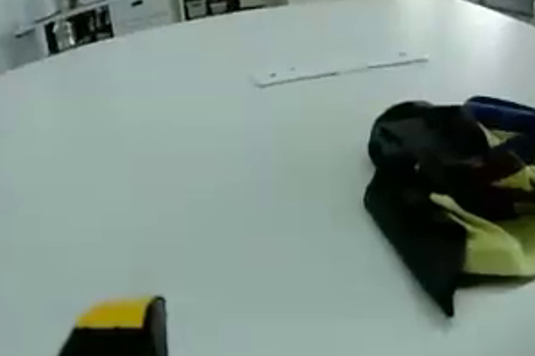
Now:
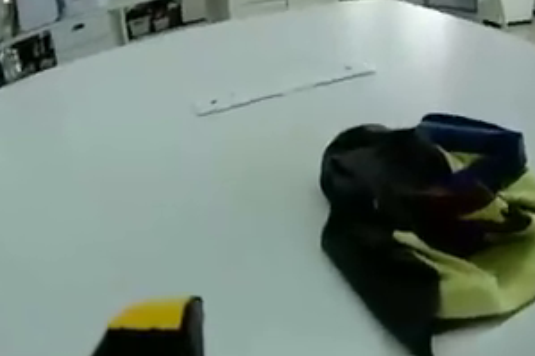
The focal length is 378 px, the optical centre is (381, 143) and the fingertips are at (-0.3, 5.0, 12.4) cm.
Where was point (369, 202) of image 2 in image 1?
[411, 165]
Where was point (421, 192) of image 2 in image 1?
[460, 161]
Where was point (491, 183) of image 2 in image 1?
[523, 155]
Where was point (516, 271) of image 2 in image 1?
out of view
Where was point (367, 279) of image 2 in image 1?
[402, 234]
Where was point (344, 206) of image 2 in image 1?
[388, 168]
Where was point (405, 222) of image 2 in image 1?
[442, 185]
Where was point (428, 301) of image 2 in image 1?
[455, 256]
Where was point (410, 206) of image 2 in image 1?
[449, 172]
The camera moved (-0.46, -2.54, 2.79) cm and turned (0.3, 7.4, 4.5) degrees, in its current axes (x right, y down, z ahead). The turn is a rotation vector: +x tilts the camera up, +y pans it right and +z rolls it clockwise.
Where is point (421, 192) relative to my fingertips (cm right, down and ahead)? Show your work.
In image 1: (460, 161)
Lens distortion: small
Without the rotation = (460, 161) rotated by (-0.3, -7.4, -4.5) degrees = (411, 158)
Shift in y = 158 - 192 = -34 px
Pixels from centre = 158 - 143 = 15 px
Depth = (focal length * move down - pixels from centre * move ahead) / shift = (378 * (-2.54) - 15 * 2.79) / (-34) = (-960.12 - 41.85) / (-34) = -1001.97 / (-34) = 29.5 cm
Right of the camera = (x - centre x) * depth / focal length = (421 - 381) * 29.5 / 378 = 3.1 cm
Down from the camera = (y - centre y) * depth / focal length = (192 - 143) * 29.5 / 378 = 3.8 cm
Offset = (right, down, depth) - fingertips = (3.1, 3.8, 29.5) - (-0.3, 5.0, 12.4) = (3.4, -1.2, 17.1) cm
Between the fingers? no
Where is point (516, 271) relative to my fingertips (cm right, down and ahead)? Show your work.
In image 1: out of view, so can't triangulate
Estimated depth ≈ 25.7 cm
Right of the camera ≈ 10.1 cm
Down from the camera ≈ 9.5 cm
Offset = (right, down, depth) - fingertips = (10.1, 9.5, 25.7) - (-0.3, 5.0, 12.4) = (10.4, 4.5, 13.3) cm
Between the fingers? no
